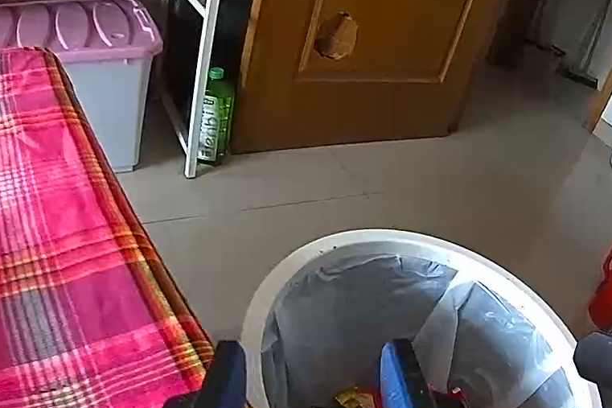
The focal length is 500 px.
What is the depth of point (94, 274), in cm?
21.7
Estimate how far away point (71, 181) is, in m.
0.26
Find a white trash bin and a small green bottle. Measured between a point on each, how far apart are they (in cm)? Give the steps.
White trash bin: at (324, 313), depth ≈ 35.3 cm
Small green bottle: at (217, 106), depth ≈ 107.7 cm
Difference in the image plane ≈ 39.6 cm
Depth difference = 107.7 - 35.3 = 72.4 cm
Total distance = √(difference in the image plane² + depth difference²) = √(39.6² + 72.4²) = 82.5 cm
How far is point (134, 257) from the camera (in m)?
0.23
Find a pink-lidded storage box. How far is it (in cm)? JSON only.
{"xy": [105, 41], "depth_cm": 87.9}
